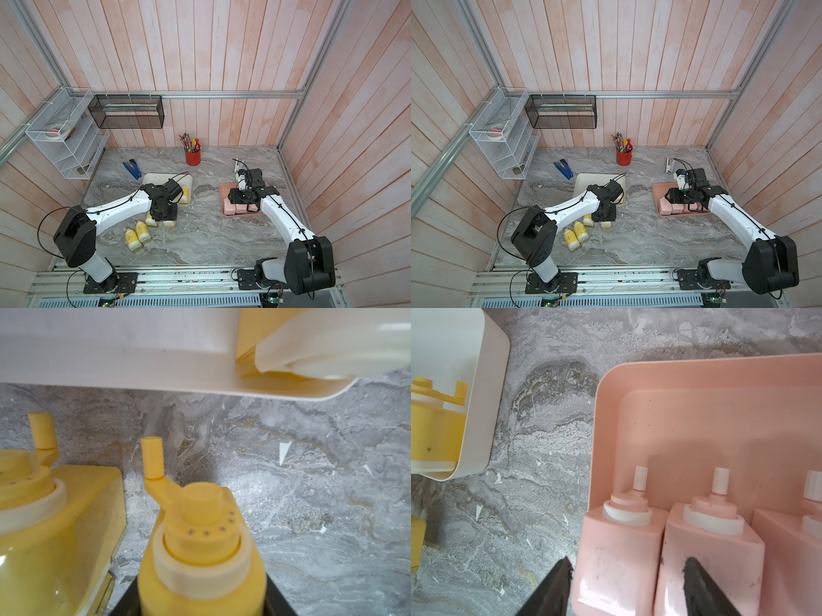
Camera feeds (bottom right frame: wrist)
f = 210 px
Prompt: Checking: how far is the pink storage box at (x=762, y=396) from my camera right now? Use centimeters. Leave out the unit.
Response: 17.1

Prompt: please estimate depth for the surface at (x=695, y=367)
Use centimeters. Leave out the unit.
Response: 16.0

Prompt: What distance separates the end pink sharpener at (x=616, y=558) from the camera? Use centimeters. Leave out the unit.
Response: 12.9

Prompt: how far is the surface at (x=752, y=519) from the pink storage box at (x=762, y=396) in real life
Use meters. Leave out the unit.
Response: 0.097

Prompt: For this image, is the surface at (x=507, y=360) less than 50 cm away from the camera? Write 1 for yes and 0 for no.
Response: 1

